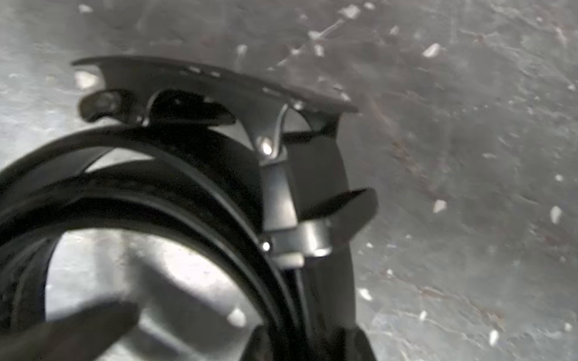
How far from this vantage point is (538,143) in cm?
16.4

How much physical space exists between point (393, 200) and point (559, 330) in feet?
0.299

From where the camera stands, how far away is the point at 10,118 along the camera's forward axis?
17.1 cm

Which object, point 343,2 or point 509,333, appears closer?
point 343,2

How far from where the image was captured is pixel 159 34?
0.532ft

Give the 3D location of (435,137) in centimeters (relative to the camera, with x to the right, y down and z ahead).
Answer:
(6.2, -1.7, 16.5)

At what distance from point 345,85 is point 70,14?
114 millimetres

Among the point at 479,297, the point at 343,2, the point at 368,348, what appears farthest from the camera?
the point at 479,297

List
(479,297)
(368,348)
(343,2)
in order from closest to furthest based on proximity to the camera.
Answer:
(368,348), (343,2), (479,297)

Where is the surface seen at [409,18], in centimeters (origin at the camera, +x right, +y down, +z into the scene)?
(5.0, -6.3, 15.7)

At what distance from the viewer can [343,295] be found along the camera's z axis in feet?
0.337

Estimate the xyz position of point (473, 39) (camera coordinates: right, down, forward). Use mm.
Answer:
(77, -55, 157)

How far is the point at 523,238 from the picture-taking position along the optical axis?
17.2 centimetres

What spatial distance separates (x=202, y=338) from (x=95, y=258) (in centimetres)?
5.5

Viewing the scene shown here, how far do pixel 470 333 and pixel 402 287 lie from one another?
0.119ft

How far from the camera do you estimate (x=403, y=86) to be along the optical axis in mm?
162

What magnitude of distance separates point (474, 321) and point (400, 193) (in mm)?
62

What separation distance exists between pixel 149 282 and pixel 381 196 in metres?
0.103

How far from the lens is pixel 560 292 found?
0.176 metres

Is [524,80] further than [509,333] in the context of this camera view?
No

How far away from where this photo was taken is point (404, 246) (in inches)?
6.87

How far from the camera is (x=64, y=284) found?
7.18 inches
